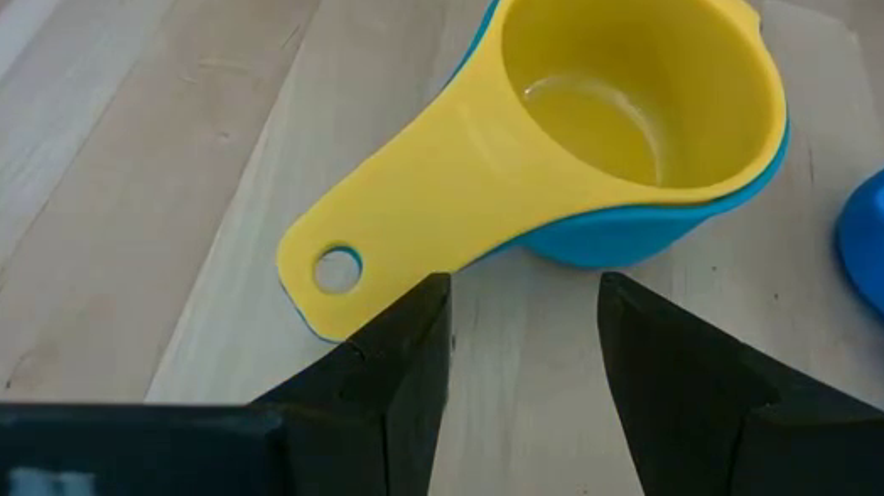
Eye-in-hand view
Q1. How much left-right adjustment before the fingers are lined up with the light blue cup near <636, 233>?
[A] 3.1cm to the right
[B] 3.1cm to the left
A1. A

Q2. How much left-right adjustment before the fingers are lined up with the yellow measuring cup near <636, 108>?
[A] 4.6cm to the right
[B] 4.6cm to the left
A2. A

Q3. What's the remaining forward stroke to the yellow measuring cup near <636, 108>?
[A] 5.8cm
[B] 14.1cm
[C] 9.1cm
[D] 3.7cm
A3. C

